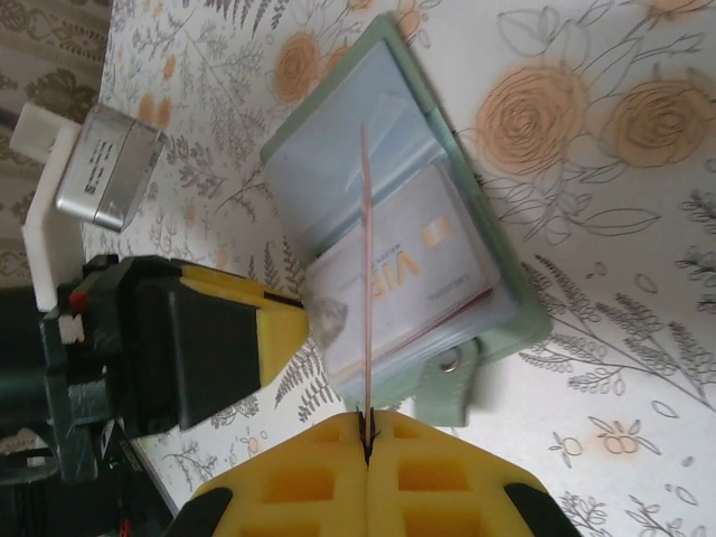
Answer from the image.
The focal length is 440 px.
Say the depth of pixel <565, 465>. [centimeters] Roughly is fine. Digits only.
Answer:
14
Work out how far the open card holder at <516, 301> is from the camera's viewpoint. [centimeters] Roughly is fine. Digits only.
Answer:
15
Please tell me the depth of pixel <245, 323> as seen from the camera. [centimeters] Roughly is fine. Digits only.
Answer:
18
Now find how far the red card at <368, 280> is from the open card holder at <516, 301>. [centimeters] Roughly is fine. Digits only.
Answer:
6
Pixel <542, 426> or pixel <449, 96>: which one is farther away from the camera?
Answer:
pixel <449, 96>
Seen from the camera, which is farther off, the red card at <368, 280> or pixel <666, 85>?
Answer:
red card at <368, 280>
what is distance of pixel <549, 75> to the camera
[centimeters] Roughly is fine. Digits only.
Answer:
15
